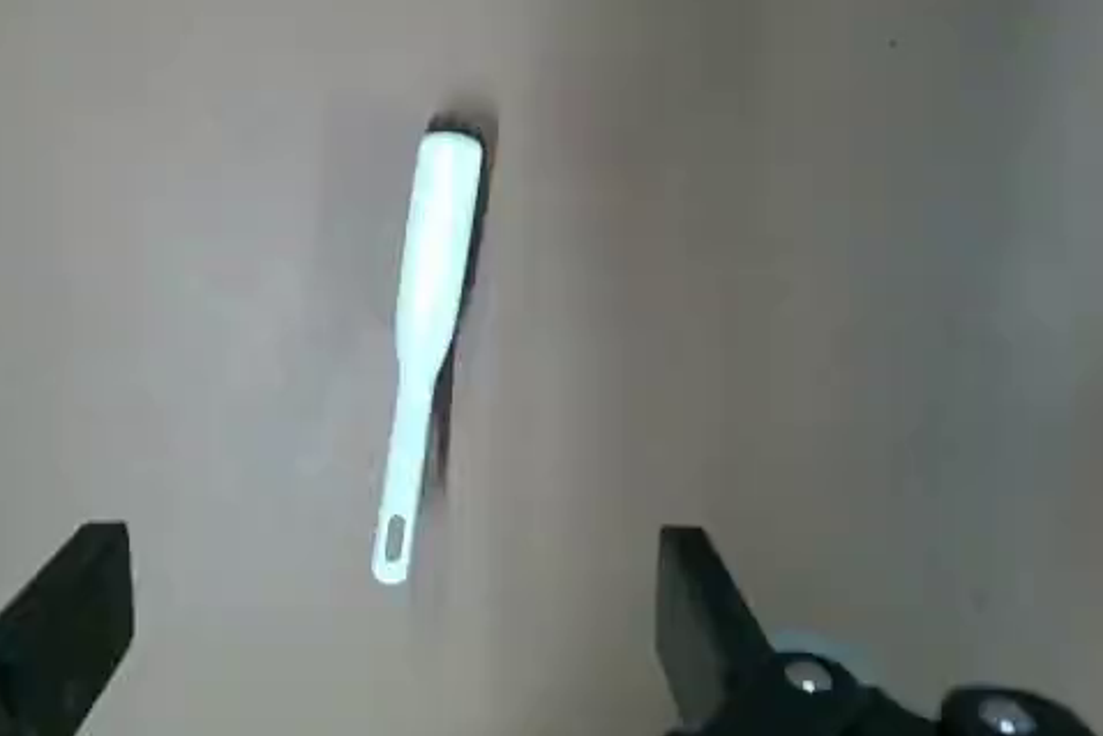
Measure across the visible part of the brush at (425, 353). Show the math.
Physical size ≈ 30.0 cm
Edges: (393, 585), (460, 112)
Apparent size = √((460 - 393)² + (585 - 112)²) = 478 px
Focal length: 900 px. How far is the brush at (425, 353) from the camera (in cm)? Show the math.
Distance = focal length · physical size / apparent size = 900 · 30.0 / 478 = 56.5 cm
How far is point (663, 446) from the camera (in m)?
0.615
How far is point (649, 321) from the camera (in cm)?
60.3
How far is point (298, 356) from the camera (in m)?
0.612
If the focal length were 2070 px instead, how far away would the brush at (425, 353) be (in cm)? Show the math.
Distance = focal length · physical size / apparent size = 2070 · 30.0 / 478 = 129.9 cm
